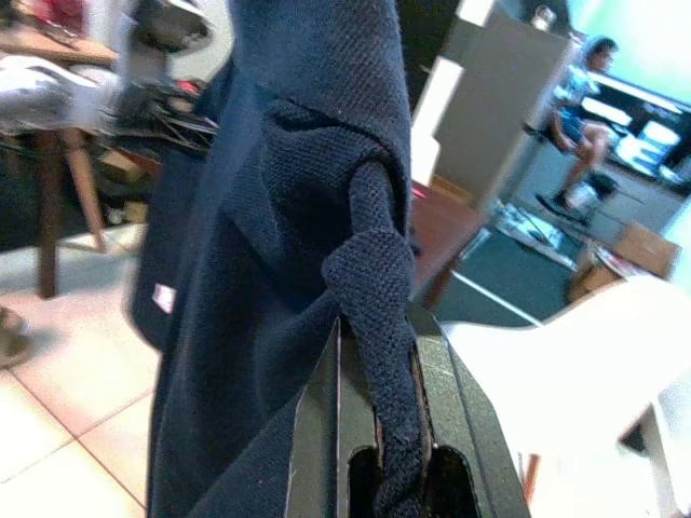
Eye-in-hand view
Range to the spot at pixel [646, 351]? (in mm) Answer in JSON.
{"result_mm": 924}
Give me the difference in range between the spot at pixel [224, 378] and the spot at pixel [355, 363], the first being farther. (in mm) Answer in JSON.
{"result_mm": 67}
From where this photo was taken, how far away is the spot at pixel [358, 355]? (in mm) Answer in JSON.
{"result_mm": 76}
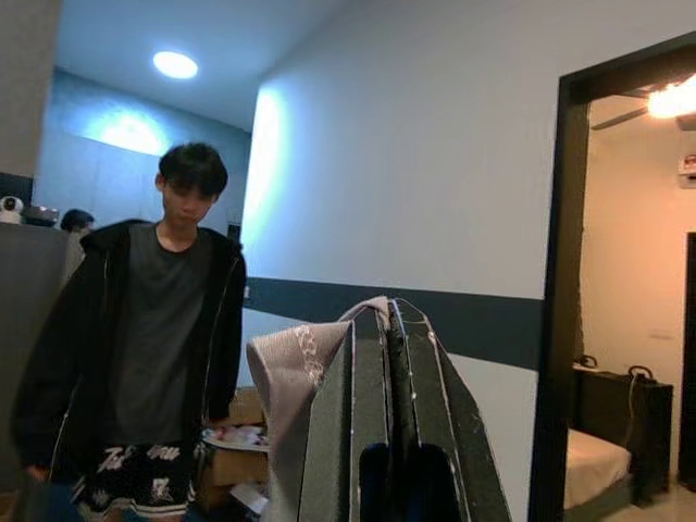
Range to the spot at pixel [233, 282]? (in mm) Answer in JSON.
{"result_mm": 1186}
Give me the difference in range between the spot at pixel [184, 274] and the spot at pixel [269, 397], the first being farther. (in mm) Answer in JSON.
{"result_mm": 1002}
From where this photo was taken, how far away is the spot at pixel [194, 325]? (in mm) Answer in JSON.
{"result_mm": 1115}
